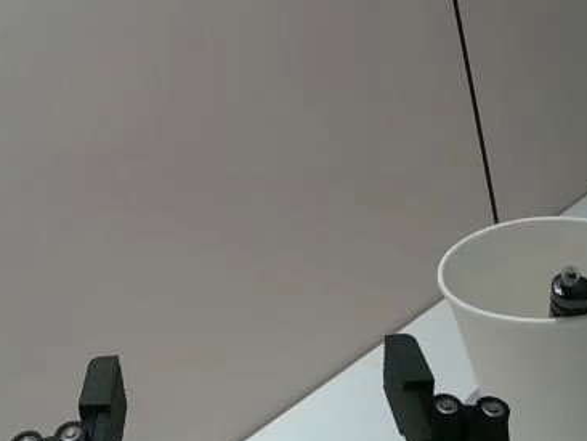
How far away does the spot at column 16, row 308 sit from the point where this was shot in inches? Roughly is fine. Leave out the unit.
12
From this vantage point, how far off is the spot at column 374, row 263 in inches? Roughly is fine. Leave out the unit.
18
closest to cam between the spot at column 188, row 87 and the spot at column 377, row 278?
spot at column 188, row 87
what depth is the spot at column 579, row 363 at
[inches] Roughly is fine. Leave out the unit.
11
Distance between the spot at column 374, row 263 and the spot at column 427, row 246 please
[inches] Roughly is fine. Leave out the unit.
2
